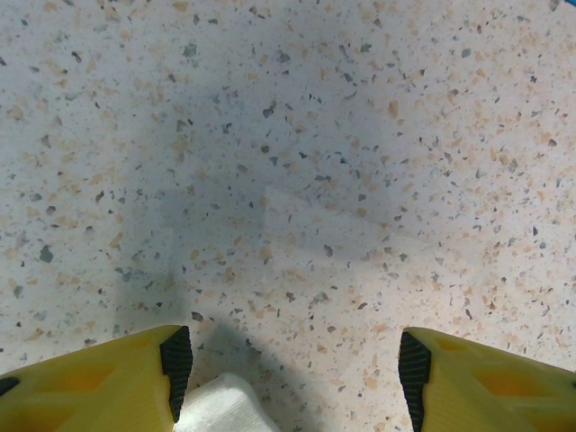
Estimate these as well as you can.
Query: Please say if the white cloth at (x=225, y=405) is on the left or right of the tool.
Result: left
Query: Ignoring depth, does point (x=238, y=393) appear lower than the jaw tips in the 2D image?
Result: yes
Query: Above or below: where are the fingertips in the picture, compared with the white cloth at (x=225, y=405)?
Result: above
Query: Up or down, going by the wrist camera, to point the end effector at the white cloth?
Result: down
